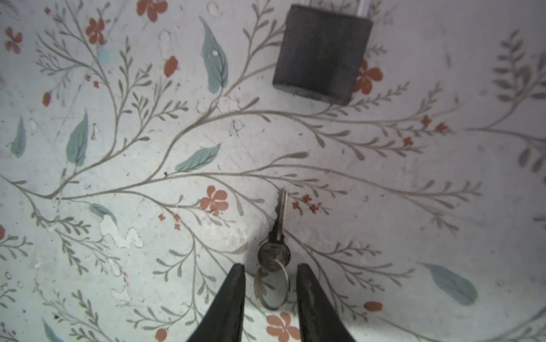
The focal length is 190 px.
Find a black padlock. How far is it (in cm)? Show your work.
Position in the image: (325, 40)
Edges: (281, 45), (361, 63)
Span in pixels = sqrt((361 - 281)^2 + (63 - 45)^2) = 82 px
Actual span: about 3.1 cm
Distance from the camera = focal length * actual span / span in pixels = 190 * 3.1 / 82 = 7.2 cm
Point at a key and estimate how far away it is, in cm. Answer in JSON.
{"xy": [273, 250], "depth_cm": 9.5}
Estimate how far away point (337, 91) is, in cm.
7.3
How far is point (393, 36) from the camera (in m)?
0.077
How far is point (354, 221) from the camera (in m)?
0.089
